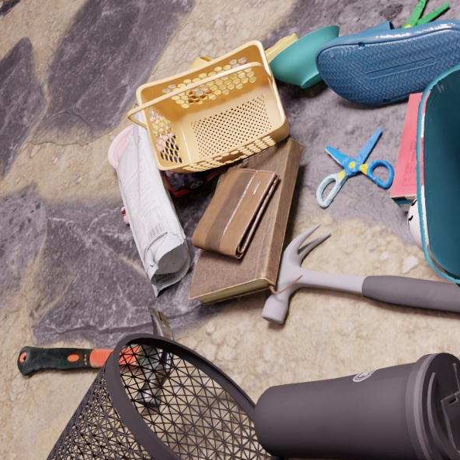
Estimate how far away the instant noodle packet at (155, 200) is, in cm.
105.6
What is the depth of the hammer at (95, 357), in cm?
102.9
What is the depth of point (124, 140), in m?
1.14
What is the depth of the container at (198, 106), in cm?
93.4
